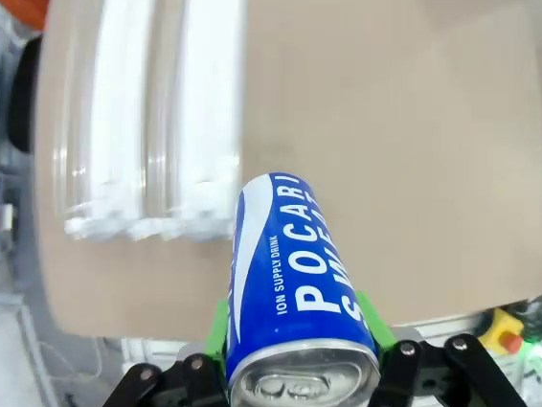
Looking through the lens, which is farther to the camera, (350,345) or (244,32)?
(244,32)

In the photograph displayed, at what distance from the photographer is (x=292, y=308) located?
0.104 m

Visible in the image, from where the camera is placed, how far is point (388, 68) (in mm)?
394

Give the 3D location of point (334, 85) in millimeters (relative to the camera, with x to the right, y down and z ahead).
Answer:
(75, -142, 394)

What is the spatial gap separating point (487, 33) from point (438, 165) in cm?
22.6

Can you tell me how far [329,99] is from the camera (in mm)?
396

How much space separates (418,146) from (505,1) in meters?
0.307

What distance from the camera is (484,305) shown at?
1.416 feet

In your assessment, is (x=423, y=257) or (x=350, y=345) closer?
(x=350, y=345)

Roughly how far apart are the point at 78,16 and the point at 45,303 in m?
1.419

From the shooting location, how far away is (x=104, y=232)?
1.278 ft

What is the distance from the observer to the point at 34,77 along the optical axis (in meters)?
0.826

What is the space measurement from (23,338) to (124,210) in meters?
1.541

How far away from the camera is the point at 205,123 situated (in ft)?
1.269

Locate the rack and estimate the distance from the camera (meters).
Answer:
(149,111), 0.387 meters

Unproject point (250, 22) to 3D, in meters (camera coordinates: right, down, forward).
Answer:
(-0.027, -0.220, 0.382)

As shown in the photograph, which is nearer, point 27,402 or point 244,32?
point 244,32

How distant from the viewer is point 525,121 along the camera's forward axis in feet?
1.335

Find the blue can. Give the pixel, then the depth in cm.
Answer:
(293,288), 11.2 cm
